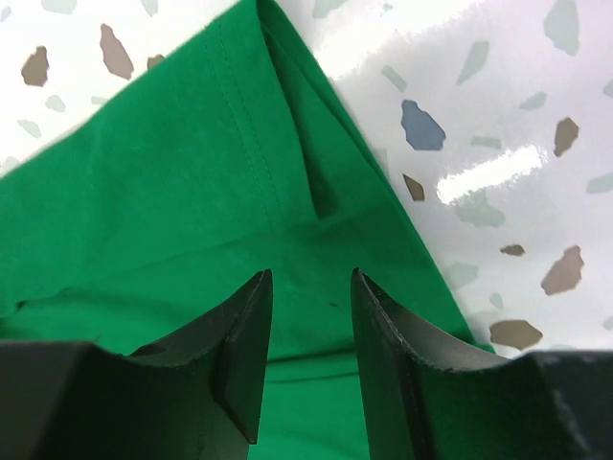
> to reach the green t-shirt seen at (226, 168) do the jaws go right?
no
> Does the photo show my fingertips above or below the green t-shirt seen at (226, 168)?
The fingertips appear below the green t-shirt seen at (226, 168) in the photo.
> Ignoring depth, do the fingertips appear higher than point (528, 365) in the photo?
Yes.
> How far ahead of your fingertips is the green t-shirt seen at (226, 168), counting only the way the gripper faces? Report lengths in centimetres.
3.7 cm more.
